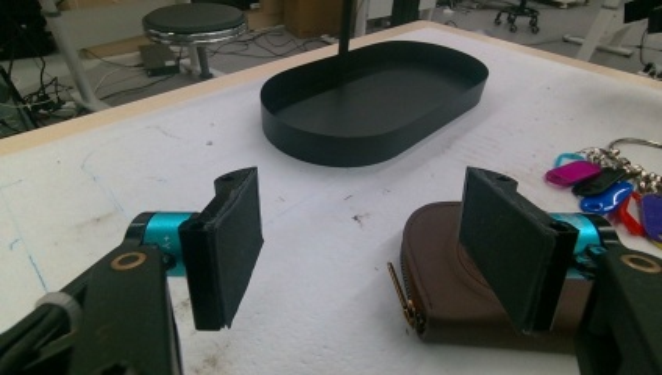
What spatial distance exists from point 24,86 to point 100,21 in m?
0.61

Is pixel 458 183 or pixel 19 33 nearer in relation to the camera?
pixel 458 183

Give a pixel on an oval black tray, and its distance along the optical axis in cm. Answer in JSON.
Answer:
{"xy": [375, 144], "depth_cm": 27.8}

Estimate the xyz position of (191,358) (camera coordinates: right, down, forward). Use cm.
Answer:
(-6.6, 8.3, 16.1)

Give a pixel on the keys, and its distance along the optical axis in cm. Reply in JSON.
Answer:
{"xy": [603, 183], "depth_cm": 26.8}

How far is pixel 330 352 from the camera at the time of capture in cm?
16.7

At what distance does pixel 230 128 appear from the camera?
1.064 feet

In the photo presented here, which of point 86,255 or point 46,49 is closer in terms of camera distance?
point 86,255

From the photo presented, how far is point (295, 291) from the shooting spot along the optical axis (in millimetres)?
192

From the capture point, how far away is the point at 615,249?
0.230ft

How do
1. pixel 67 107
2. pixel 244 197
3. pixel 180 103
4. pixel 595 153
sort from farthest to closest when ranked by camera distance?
pixel 67 107 > pixel 180 103 > pixel 595 153 > pixel 244 197

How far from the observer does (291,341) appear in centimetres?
17.0

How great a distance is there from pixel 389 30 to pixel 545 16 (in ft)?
12.28

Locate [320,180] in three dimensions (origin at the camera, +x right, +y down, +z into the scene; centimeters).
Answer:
(-0.7, -0.4, 27.1)

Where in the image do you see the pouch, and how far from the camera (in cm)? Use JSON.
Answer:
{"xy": [448, 291], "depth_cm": 16.8}

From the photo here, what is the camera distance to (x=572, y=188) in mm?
279

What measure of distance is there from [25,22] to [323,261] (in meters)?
2.19

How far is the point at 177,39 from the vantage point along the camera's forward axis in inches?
37.79

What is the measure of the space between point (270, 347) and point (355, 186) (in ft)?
0.45

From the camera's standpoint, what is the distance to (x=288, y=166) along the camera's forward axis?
0.28 m
